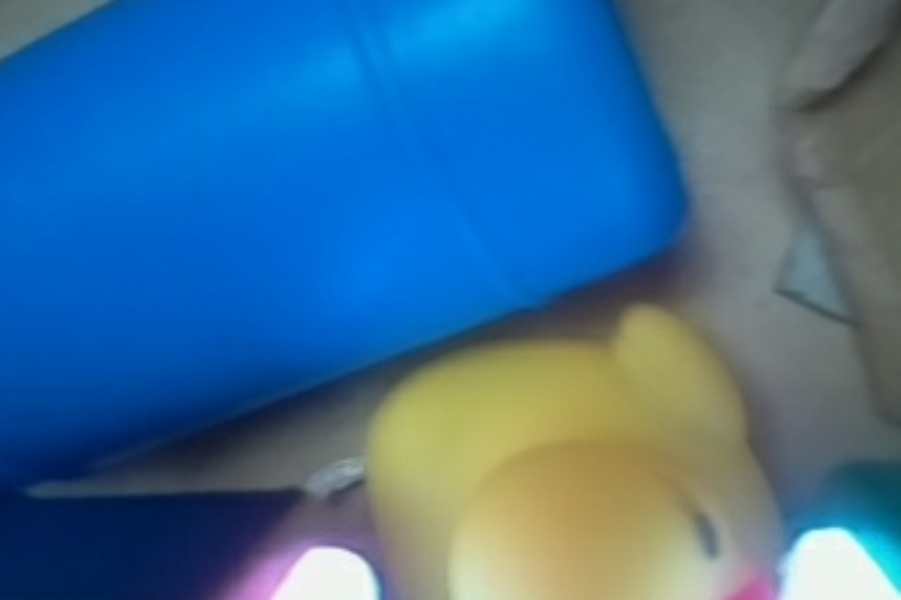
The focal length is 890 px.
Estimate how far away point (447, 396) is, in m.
0.072
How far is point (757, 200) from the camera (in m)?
0.079
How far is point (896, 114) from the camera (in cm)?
7.5
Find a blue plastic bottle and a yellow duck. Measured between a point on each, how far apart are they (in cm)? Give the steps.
Blue plastic bottle: at (200, 227), depth ≈ 5.8 cm
Yellow duck: at (576, 536), depth ≈ 5.8 cm
Difference across the image ≈ 3.2 cm
Depth difference = 5.8 − 5.8 = 0.0 cm
Total distance = √(difference across the image² + depth difference²) = √(3.2² + 0.0²) = 3.2 cm
